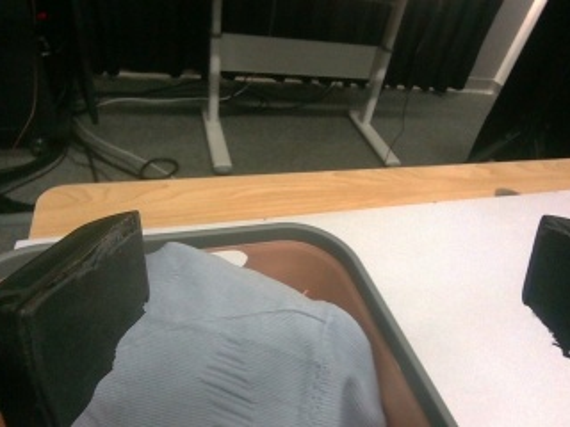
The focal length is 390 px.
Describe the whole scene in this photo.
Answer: A container holding light blue fabric sits on a white surface with a wooden edge, and dark gripper fingers show at the left and right. Behind it is a dim room with a grey floor, pale metal legs of a stand or table, loose cables and dark curtains.
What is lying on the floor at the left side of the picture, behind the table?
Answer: Loose cables
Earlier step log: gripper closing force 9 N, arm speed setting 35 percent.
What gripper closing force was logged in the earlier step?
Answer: The logged gripper closing force was 9 N.
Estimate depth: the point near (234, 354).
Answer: ~15.5 centimetres.
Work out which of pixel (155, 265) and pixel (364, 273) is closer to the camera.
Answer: Pixel (155, 265).
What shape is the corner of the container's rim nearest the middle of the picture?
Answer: The corner of the rim is rounded.
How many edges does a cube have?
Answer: Twelve edges
